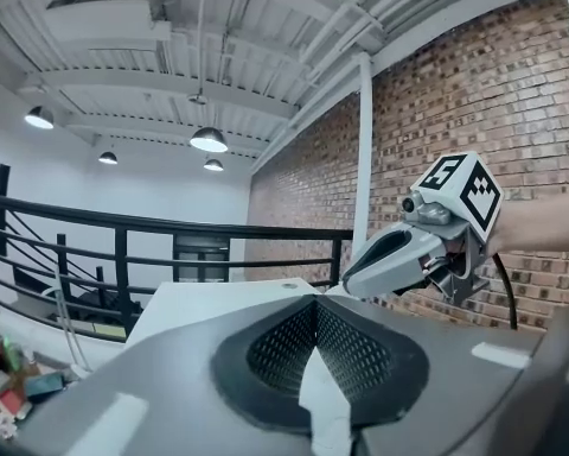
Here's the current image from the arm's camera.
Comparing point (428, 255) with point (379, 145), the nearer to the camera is point (428, 255).
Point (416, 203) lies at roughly 15.9 cm from the camera.
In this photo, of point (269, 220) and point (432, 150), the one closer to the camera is point (432, 150).
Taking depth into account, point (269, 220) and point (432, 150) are 322.1 cm apart.
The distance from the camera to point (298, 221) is 246.8 cm.
